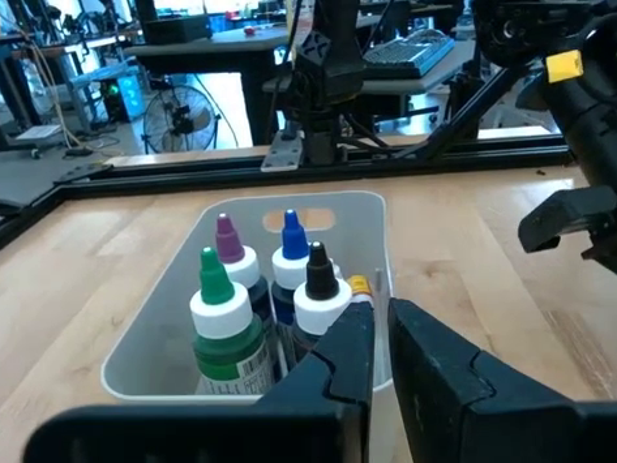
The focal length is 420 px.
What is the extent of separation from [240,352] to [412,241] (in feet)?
0.831

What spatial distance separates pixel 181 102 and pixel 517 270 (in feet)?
10.362

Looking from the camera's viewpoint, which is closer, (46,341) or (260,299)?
(260,299)

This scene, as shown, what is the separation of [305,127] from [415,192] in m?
0.164

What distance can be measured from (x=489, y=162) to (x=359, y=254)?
300mm

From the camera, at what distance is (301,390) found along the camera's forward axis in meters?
0.062

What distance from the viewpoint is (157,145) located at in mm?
3203

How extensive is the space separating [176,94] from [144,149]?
0.527 meters

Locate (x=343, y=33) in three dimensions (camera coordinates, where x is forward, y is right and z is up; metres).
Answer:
(0.475, 0.040, 0.223)

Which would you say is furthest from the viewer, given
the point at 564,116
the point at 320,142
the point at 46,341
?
the point at 320,142

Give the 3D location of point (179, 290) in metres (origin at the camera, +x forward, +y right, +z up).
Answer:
(0.263, -0.078, -0.036)

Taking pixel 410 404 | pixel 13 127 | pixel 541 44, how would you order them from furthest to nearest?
pixel 13 127
pixel 541 44
pixel 410 404

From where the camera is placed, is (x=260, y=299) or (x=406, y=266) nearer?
(x=260, y=299)

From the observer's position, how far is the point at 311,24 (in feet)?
1.587

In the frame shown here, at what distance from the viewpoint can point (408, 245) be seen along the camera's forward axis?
40.2 cm

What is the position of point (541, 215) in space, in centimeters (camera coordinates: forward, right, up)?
(23.5, 13.5, 0.9)

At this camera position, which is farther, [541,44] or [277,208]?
[277,208]

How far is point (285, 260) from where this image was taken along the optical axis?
22.1 centimetres

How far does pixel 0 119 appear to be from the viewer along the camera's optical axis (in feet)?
12.949

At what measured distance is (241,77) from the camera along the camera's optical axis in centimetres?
95.5

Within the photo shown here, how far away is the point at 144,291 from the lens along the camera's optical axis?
0.387 m

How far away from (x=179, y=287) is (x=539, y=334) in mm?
244

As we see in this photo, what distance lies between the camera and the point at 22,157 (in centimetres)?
372.2
